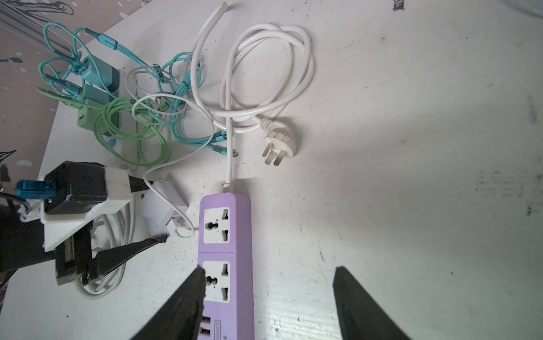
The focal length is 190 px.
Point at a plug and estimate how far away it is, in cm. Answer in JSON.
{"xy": [280, 142], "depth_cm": 19.1}
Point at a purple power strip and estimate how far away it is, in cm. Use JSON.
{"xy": [225, 241], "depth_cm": 19.3}
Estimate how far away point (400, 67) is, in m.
0.186
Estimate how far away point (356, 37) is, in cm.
21.2
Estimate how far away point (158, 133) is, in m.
0.291
